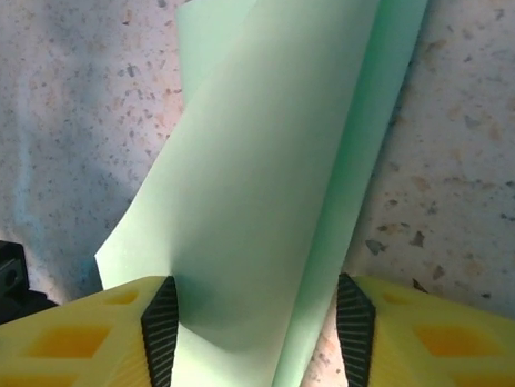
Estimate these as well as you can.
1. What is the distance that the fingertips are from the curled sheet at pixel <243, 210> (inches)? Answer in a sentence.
The curled sheet at pixel <243, 210> sits 0.8 inches from the gripper's fingertips.
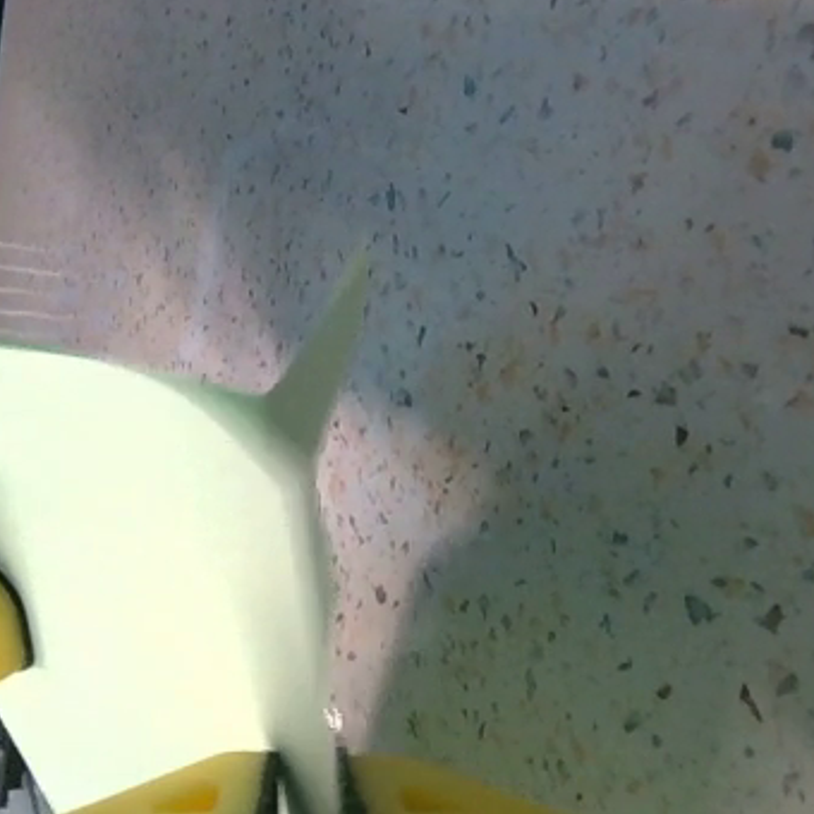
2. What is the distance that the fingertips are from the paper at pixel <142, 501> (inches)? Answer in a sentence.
The paper at pixel <142, 501> sits 1.3 inches from the gripper's fingertips.
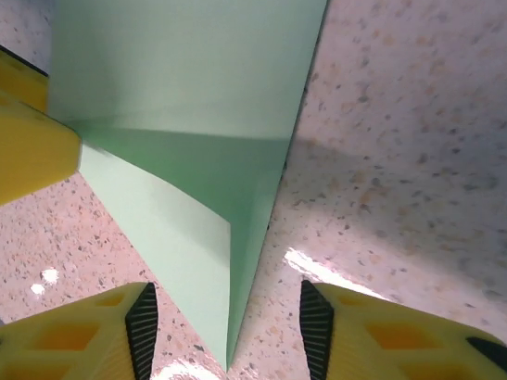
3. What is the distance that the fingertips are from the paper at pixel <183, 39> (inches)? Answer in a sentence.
The paper at pixel <183, 39> sits 4.1 inches from the gripper's fingertips.
